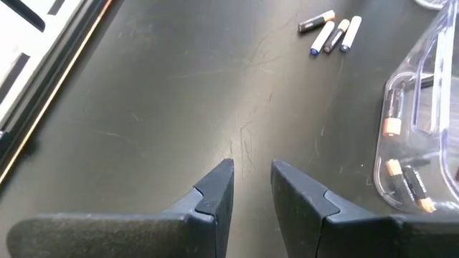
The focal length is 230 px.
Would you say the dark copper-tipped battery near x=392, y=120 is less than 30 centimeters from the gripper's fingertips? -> Yes.
